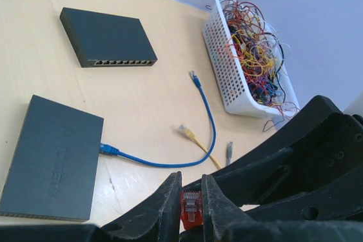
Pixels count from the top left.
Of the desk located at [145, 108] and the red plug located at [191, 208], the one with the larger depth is the desk.
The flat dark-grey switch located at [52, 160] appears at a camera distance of 0.322 m.
